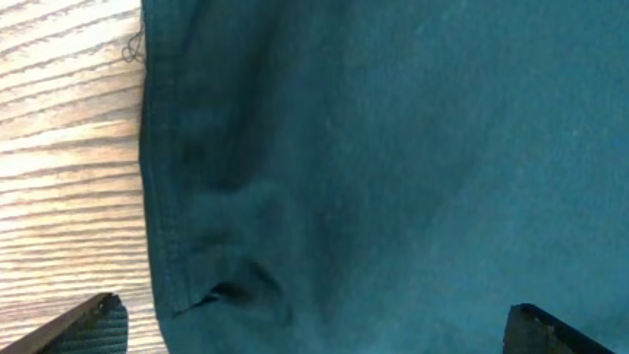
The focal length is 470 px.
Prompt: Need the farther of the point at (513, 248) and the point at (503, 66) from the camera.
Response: the point at (513, 248)

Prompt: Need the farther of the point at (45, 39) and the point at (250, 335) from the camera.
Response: the point at (250, 335)

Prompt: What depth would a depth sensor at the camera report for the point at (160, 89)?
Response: 0.17m

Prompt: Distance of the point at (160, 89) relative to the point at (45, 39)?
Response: 0.04m

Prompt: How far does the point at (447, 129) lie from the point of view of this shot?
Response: 0.18m

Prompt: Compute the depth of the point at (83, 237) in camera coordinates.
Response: 0.19m

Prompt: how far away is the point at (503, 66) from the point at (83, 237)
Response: 0.18m

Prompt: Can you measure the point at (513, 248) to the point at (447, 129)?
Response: 0.06m

